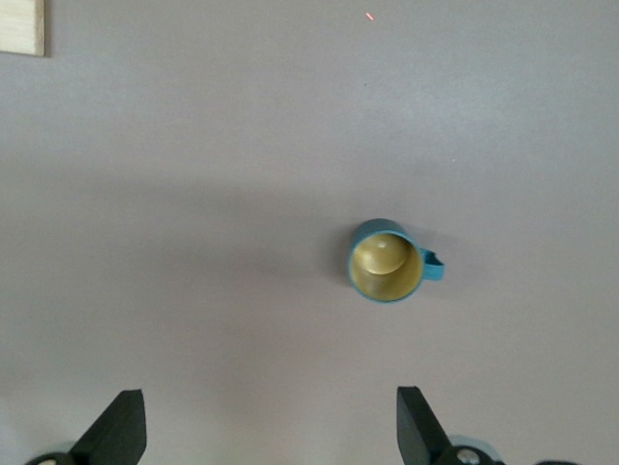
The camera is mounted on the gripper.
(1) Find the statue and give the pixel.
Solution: Not visible
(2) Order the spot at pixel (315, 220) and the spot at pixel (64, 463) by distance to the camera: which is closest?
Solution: spot at pixel (64, 463)
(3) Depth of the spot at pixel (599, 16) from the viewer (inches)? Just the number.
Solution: 18.5
